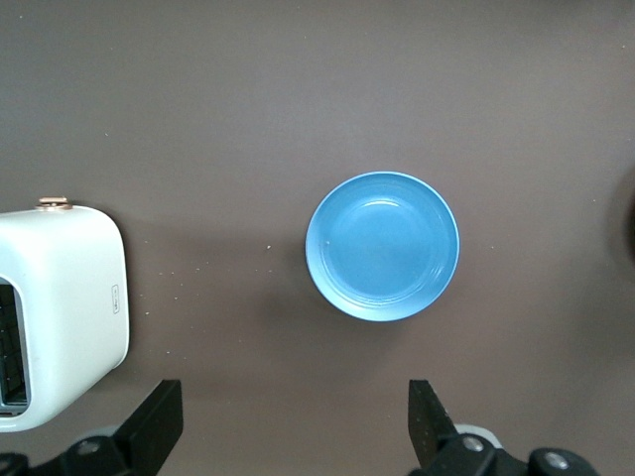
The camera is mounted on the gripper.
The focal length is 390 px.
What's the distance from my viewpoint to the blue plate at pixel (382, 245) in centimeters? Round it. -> 52 cm.
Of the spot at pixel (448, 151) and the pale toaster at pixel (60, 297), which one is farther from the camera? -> The spot at pixel (448, 151).
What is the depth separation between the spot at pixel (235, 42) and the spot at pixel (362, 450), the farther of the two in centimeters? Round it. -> 9 cm.
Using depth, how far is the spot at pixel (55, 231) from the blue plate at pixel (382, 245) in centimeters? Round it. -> 38 cm.
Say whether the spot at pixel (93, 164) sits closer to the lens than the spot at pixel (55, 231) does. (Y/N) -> N.
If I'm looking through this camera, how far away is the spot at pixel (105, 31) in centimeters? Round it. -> 48 cm.
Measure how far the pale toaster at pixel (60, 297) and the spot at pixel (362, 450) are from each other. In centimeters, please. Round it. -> 46 cm.
